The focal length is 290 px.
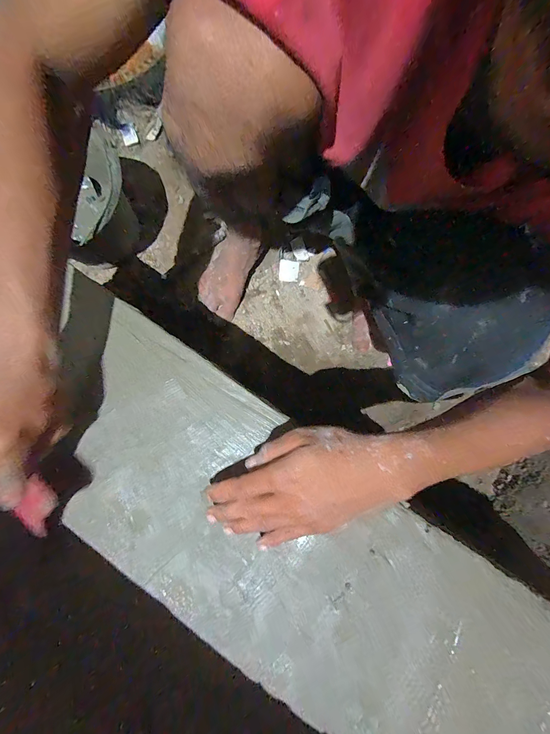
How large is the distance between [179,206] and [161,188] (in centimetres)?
6.0

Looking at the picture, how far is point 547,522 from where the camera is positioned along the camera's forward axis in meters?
0.436

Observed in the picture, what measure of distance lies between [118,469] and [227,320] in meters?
0.364

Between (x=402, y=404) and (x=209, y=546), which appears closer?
(x=209, y=546)

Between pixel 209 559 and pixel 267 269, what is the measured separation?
21.54 inches

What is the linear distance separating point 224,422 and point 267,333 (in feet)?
1.015

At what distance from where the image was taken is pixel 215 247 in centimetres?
65.0

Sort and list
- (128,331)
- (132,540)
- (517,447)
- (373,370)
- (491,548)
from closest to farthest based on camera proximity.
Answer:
(517,447) → (132,540) → (128,331) → (491,548) → (373,370)

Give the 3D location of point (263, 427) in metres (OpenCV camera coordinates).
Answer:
(-0.014, 0.070, 0.340)

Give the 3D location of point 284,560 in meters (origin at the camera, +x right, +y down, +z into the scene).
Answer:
(0.011, 0.208, 0.318)

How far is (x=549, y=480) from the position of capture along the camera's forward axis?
0.459 m

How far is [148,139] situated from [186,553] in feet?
2.818

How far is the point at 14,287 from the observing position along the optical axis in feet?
0.893

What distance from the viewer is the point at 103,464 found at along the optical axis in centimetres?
33.9

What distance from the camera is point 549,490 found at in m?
0.453

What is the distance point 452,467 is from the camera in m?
0.273

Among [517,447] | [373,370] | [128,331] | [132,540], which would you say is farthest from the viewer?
[373,370]

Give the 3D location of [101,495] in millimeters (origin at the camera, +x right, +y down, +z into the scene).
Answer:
(-196, 145, 332)

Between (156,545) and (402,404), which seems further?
(402,404)

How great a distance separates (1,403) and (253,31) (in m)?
0.329

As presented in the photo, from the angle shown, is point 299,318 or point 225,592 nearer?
point 225,592

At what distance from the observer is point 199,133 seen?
0.662 ft

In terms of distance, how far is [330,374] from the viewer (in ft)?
2.014
